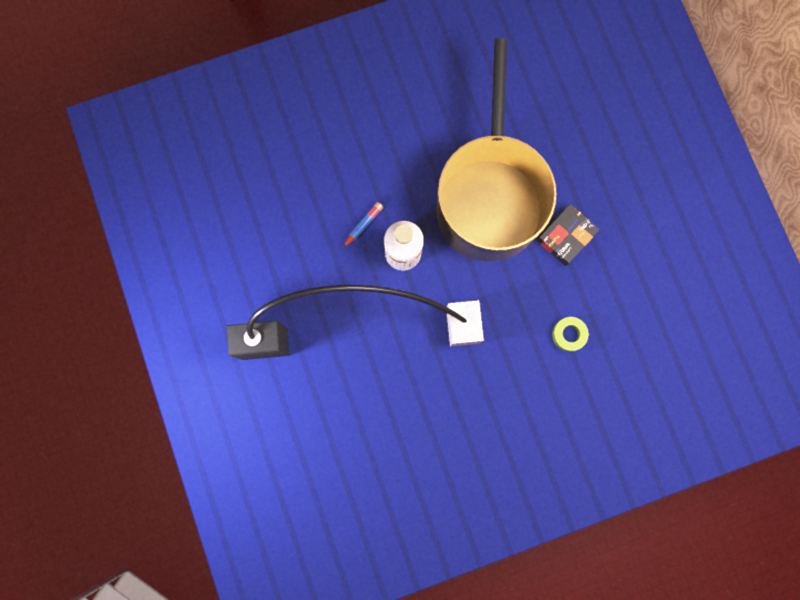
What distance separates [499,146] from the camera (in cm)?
129.7

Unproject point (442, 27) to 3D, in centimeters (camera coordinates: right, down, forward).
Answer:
(8.2, -52.4, 141.1)

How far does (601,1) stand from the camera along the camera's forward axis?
1.42 m

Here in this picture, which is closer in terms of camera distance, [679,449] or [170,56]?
[679,449]

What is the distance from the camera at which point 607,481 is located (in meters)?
1.29

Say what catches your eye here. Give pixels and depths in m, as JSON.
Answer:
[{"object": "pot", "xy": [495, 187], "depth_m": 1.361}, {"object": "bottle", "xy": [403, 245], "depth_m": 1.216}]

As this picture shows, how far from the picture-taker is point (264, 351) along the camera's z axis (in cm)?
119.9

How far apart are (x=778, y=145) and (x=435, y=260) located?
24.95 inches

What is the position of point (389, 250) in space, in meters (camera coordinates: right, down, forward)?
(-0.018, -0.083, 1.238)

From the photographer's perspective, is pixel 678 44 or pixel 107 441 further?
pixel 107 441

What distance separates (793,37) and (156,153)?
1105 millimetres

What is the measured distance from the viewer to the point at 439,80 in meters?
1.40

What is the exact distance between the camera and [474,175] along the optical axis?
1364mm

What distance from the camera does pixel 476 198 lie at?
1.36 m

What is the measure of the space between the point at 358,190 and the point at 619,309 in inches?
20.67

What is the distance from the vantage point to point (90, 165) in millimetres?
1367

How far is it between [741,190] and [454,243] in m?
0.55
